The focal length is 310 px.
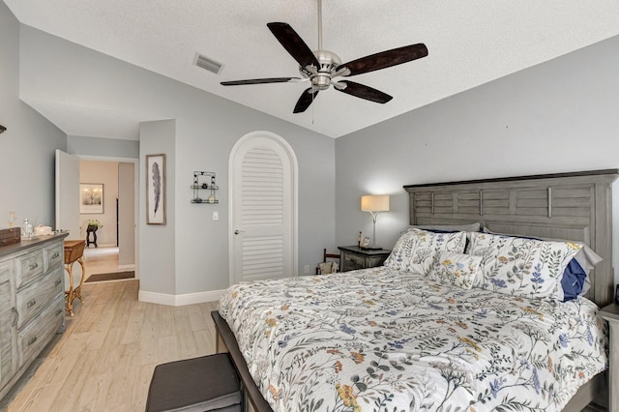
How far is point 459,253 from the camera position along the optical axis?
8.25 feet

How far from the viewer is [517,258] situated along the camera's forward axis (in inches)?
86.0

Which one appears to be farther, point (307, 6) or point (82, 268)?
point (82, 268)

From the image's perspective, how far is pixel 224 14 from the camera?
263cm

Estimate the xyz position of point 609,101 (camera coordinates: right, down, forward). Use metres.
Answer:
(2.08, -0.73, 2.14)

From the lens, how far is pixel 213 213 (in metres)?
4.39

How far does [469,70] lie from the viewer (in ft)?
8.95

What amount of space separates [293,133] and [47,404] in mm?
4056

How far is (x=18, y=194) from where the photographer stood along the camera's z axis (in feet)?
10.9

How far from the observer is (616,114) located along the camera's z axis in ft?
6.92

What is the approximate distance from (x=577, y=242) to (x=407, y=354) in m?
1.79

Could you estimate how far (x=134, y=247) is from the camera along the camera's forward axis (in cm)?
586

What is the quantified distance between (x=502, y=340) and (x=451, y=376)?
1.49 ft

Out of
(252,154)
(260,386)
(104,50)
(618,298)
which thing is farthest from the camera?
(252,154)

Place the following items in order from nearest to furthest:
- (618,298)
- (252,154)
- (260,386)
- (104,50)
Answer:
(260,386), (618,298), (104,50), (252,154)

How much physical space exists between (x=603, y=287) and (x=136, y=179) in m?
5.91

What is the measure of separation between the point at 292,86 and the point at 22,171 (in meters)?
3.16

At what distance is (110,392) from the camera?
226cm

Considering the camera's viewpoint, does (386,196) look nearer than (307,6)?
No

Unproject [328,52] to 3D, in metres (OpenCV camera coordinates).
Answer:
(0.12, -0.99, 1.99)

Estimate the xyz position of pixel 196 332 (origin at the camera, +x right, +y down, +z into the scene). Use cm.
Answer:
(-120, 135, 330)

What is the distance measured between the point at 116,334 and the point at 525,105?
4.46 meters

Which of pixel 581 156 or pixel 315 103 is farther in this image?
pixel 315 103
